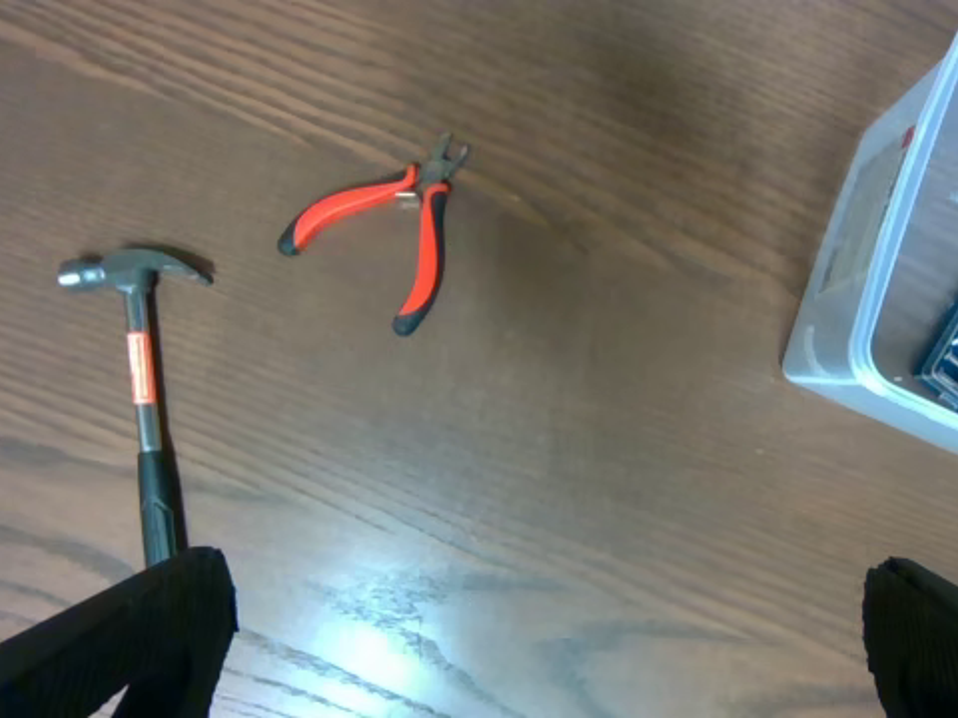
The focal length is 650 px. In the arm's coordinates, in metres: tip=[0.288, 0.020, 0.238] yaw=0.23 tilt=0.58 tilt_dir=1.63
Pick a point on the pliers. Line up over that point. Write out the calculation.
Pliers: pixel (420, 182)
Spot straight below the gripper: (492, 478)
Error right in the image ≈ -0.042 m
Error up in the image ≈ 0.157 m
Image right, in the arm's axes = (cos(yaw), sin(yaw)) = (cos(0.23), sin(0.23)) = (0.974, 0.228)
Image up, in the arm's axes = (-sin(yaw), cos(yaw)) = (-0.228, 0.974)
Move = error right × image right + error up × image up = -0.042 × (0.974, 0.228) + 0.157 × (-0.228, 0.974) = (-0.077, 0.143) m
Target = tip + move = (0.288, 0.020) + (-0.077, 0.143) = (0.211, 0.163) m
Distance to move = √((-0.077)² + 0.143²) = 0.162 m
Lined up before the move (within 0.02 m)? 0.162 ≥ 0.02, so no
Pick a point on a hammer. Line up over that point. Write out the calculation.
Hammer: pixel (128, 270)
Spot straight below the gripper: (492, 478)
Error right in the image ≈ -0.185 m
Error up in the image ≈ 0.102 m
Image right, in the arm's axes = (cos(yaw), sin(yaw)) = (cos(0.23), sin(0.23)) = (0.974, 0.228)
Image up, in the arm's axes = (-sin(yaw), cos(yaw)) = (-0.228, 0.974)
Move = error right × image right + error up × image up = -0.185 × (0.974, 0.228) + 0.102 × (-0.228, 0.974) = (-0.203, 0.057) m
Target = tip + move = (0.288, 0.020) + (-0.203, 0.057) = (0.085, 0.077) m
Distance to move = √((-0.203)² + 0.057²) = 0.211 m
Lined up before the move (within 0.02 m)? 0.211 ≥ 0.02, so no
